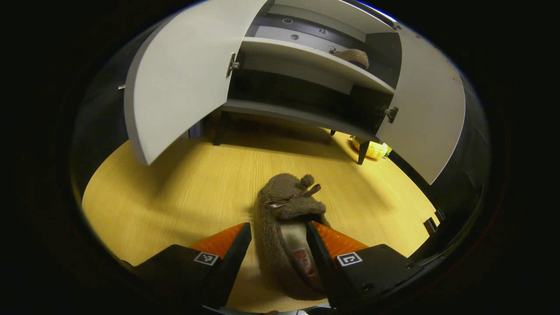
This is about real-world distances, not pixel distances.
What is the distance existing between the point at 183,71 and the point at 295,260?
252 millimetres

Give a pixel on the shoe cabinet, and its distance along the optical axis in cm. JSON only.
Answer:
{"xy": [306, 78], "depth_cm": 44.9}

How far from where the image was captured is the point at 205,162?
25.4 centimetres

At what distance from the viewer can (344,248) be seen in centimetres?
7.8

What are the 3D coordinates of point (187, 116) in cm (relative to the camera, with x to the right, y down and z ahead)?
(-10.0, -5.4, 12.1)

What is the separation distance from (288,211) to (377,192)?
0.920 ft

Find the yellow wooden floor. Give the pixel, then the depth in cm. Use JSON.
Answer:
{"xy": [184, 192], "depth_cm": 18.1}

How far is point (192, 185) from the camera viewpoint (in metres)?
0.20

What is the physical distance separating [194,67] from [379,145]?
57.0 centimetres

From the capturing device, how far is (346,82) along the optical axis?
444 mm

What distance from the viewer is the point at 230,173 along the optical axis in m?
0.25

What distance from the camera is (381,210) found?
237mm

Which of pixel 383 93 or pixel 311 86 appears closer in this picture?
pixel 383 93

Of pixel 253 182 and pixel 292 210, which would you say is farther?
pixel 253 182

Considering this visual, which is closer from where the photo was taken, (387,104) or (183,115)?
(183,115)

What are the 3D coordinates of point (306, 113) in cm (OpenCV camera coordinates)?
(6.9, -13.4, 33.4)

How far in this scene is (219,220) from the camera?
0.535 ft

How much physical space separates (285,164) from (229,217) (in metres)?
0.18

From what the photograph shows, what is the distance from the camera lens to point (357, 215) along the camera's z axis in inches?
8.57
